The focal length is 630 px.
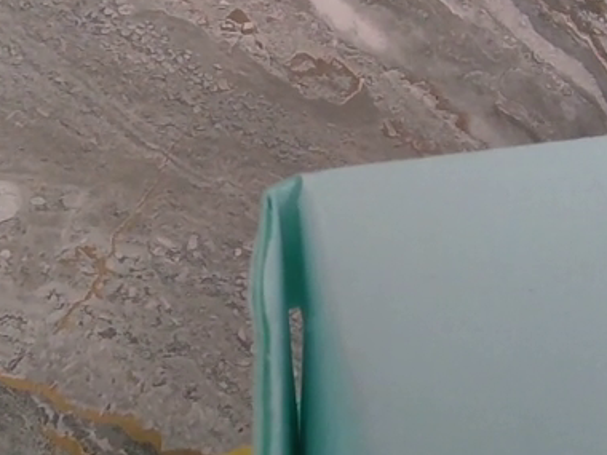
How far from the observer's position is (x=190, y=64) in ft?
0.56

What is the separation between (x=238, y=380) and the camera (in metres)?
0.14

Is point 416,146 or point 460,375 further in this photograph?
point 416,146

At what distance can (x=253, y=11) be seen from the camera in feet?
0.61

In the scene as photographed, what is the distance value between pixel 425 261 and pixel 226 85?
116 mm

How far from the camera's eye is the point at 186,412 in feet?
0.44

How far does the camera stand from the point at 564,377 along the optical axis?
0.06 metres

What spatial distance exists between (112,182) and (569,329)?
0.12 m

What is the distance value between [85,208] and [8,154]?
0.02 metres

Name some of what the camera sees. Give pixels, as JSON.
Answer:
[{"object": "paper box", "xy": [278, 388]}]

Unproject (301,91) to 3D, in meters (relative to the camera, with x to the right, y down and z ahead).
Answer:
(-0.001, -0.038, 0.178)

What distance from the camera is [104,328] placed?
13.6 centimetres

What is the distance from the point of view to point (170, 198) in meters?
0.15

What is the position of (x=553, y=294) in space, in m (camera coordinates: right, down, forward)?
(0.026, 0.007, 0.066)

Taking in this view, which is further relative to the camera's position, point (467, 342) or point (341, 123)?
point (341, 123)

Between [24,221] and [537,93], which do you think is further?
[537,93]

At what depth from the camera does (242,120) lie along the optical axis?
168 mm
